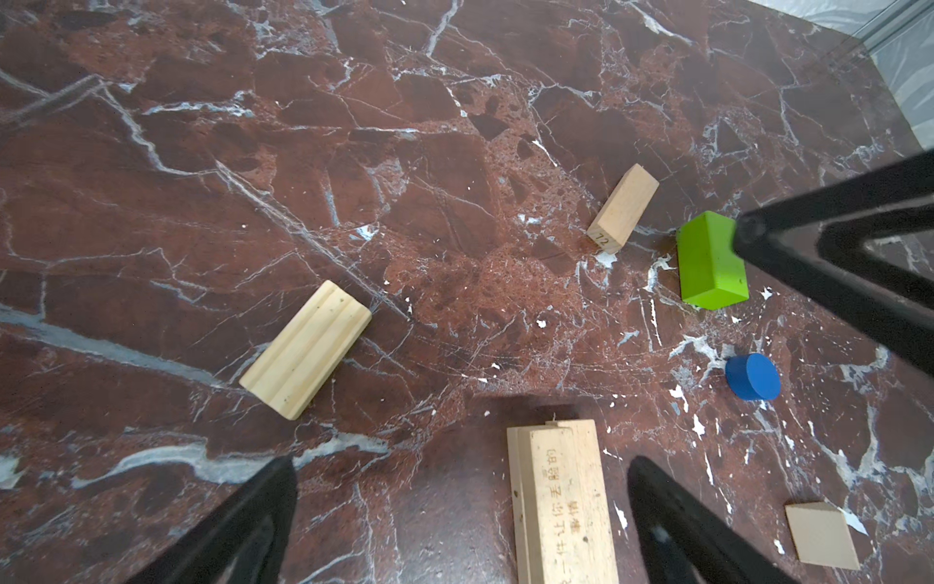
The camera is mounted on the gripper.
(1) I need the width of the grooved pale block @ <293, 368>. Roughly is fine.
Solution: 31mm
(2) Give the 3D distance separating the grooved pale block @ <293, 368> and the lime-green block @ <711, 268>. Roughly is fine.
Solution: 275mm
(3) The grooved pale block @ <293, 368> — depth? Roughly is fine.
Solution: 158mm
